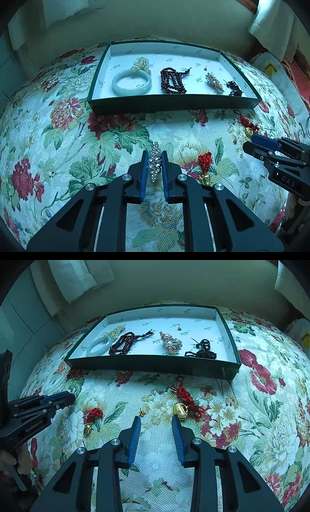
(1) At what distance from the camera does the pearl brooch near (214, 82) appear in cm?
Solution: 20.9 centimetres.
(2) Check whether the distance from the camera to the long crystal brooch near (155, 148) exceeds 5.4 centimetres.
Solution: Yes.
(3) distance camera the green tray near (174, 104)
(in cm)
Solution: 16.5 centimetres.
